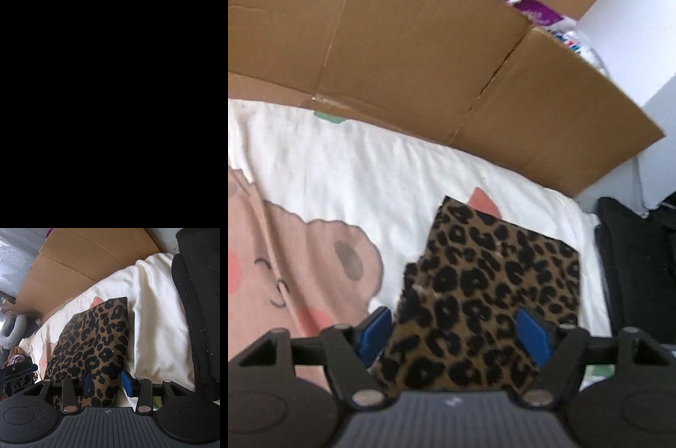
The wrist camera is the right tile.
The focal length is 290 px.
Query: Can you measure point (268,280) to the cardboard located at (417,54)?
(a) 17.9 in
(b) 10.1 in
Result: (b)
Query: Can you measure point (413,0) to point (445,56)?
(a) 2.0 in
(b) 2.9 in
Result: (b)
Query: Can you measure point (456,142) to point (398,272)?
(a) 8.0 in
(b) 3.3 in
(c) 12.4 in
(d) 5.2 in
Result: (a)
